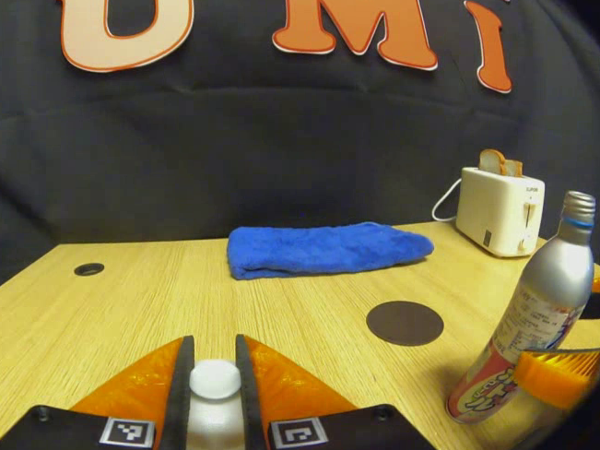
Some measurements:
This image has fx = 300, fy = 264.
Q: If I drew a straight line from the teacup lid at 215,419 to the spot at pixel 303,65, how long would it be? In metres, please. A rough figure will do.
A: Approx. 0.59 metres
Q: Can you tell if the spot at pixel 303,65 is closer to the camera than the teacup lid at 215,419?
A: No
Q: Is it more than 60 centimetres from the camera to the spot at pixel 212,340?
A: No
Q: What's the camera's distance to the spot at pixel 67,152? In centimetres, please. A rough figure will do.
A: Approx. 43 centimetres
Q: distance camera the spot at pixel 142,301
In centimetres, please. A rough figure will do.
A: Approx. 35 centimetres
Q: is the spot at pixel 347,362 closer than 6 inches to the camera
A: No
